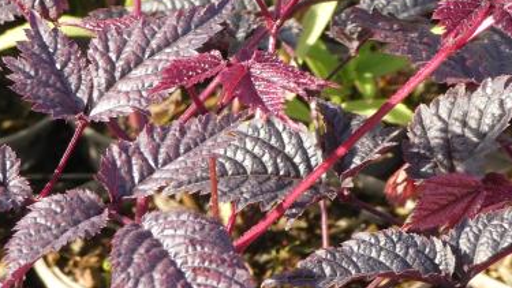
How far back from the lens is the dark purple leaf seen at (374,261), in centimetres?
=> Maybe 55.5 centimetres.
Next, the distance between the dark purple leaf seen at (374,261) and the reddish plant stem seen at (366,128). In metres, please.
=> It comes to 0.046 metres.
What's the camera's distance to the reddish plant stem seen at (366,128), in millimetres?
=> It's 568 millimetres away.
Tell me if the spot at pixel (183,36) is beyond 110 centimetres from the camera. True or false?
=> false
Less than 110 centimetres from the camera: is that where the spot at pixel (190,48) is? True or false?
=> true
